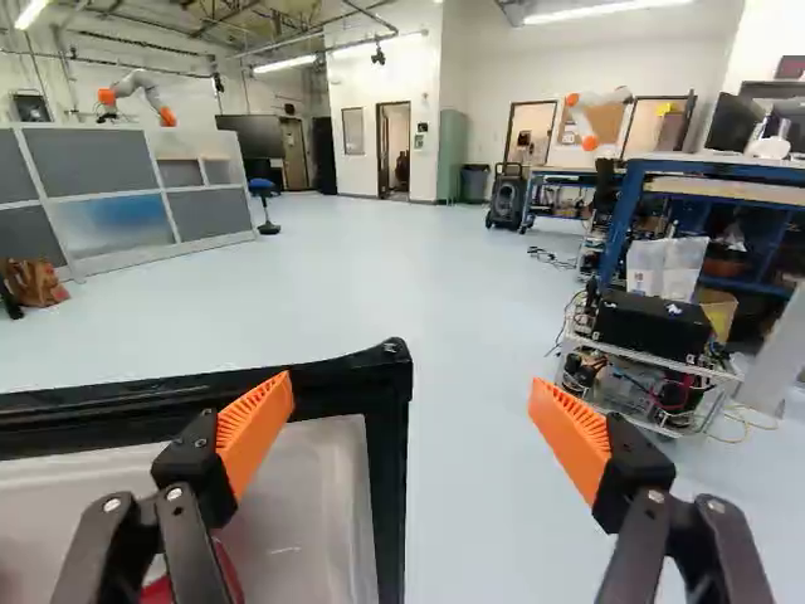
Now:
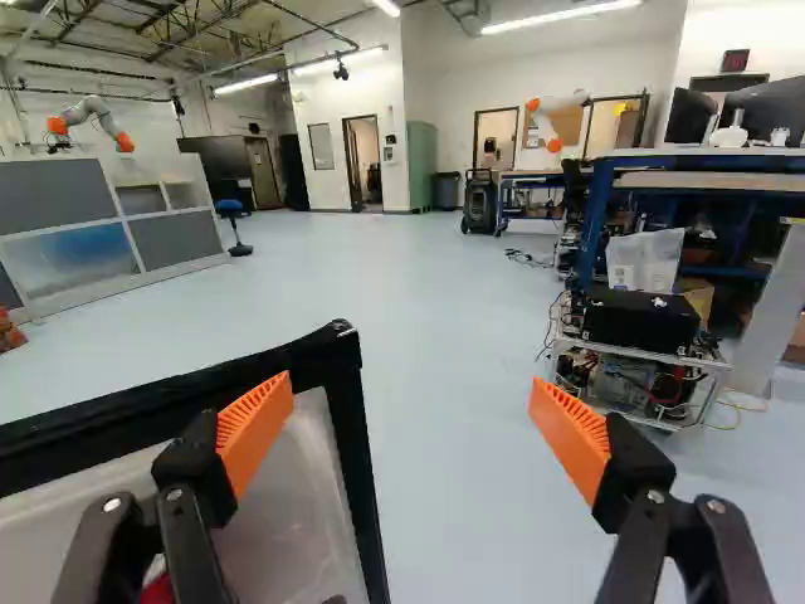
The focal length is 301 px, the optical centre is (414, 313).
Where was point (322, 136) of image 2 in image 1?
[355, 120]
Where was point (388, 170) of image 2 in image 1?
[417, 158]
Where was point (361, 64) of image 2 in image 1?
[399, 49]
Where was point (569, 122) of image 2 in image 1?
[608, 120]
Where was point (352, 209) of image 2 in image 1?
[379, 196]
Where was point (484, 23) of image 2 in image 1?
[529, 12]
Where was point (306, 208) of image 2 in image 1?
[334, 192]
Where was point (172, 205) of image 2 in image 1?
[209, 181]
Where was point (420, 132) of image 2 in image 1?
[453, 122]
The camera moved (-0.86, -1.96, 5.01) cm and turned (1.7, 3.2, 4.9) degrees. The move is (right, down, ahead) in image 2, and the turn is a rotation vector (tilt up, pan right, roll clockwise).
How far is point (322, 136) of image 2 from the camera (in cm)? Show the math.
Match in image 1: (355, 120)
Lens distortion: small
With the camera's turn undone = (355, 120) rotated by (-1.7, -3.2, -4.9) degrees = (323, 136)
Shift in x = 323 - 322 = 1 px, too small to triangulate
Depth by eye: about 762.8 cm
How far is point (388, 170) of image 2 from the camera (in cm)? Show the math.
Match in image 1: (417, 158)
Lens distortion: small
With the camera's turn undone = (417, 158) rotated by (-1.7, -3.2, -4.9) degrees = (388, 170)
Shift in x = 388 - 388 = 0 px, too small to triangulate
Depth by eye: about 718.6 cm
